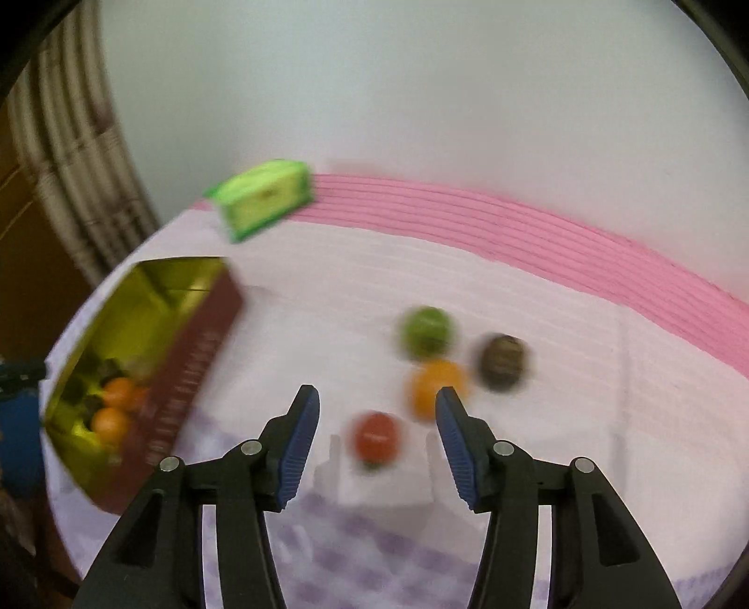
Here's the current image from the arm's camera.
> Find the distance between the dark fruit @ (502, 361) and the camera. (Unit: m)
about 0.172m
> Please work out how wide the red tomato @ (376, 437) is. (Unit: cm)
about 2.7cm
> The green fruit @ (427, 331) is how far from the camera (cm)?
about 18.4cm
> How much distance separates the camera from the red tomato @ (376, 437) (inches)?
about 5.7in
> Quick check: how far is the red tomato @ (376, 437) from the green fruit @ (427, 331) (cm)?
about 7.5cm
